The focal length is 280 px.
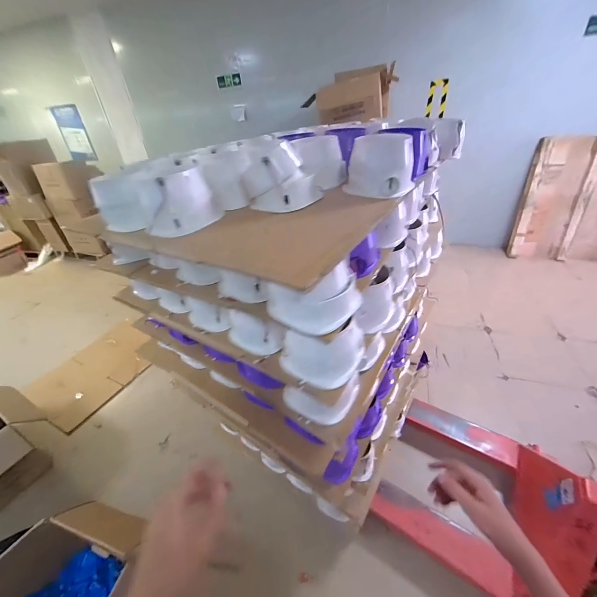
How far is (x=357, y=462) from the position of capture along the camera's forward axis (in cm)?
75.2

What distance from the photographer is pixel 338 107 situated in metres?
2.31

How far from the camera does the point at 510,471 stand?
1.28 metres

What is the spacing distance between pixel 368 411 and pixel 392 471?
0.85 metres

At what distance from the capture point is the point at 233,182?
0.58 metres

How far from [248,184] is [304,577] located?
1.34 meters

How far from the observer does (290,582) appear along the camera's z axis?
1013 millimetres

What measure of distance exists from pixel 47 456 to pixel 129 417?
41.7cm

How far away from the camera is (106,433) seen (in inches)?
68.77

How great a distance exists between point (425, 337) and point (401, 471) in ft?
3.23

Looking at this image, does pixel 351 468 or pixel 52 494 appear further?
pixel 52 494

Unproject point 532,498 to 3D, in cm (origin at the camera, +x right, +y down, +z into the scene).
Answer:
(85.1, 72.5, 100.7)

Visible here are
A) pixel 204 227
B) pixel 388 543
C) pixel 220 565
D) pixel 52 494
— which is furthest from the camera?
pixel 52 494

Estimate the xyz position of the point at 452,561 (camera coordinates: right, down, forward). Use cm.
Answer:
(57.4, 97.6, 103.0)

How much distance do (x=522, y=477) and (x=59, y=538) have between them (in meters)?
1.83

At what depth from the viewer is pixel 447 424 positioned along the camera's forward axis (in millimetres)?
1494

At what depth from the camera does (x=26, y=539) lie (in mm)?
1010

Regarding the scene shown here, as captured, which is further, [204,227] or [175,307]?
[175,307]

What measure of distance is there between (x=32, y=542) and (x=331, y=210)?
1582 mm

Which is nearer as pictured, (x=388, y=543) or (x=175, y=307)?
(x=175, y=307)

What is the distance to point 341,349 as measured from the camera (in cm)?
45.2

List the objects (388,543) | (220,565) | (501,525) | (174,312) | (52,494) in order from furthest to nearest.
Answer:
(52,494)
(388,543)
(220,565)
(174,312)
(501,525)

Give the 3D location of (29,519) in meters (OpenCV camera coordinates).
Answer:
(-1.371, 1.127, 1.411)
